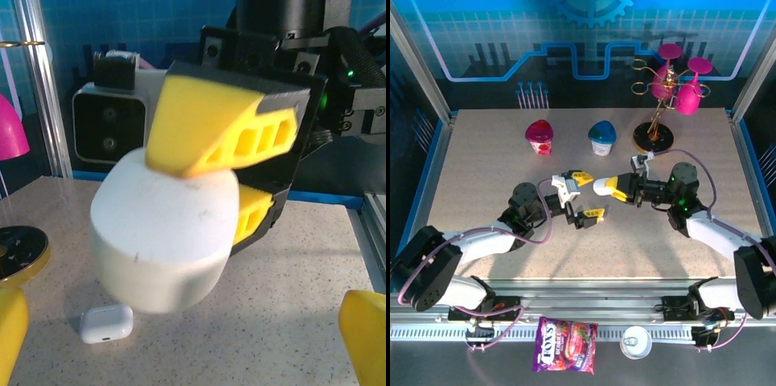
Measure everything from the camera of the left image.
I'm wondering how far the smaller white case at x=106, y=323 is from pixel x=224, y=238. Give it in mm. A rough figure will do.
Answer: Approx. 308 millimetres.
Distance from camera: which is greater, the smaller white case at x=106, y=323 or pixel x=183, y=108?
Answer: The smaller white case at x=106, y=323.
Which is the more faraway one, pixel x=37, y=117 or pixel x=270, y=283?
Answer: Pixel x=37, y=117.
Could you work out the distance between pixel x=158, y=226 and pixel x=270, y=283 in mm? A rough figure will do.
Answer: Approx. 380 millimetres.
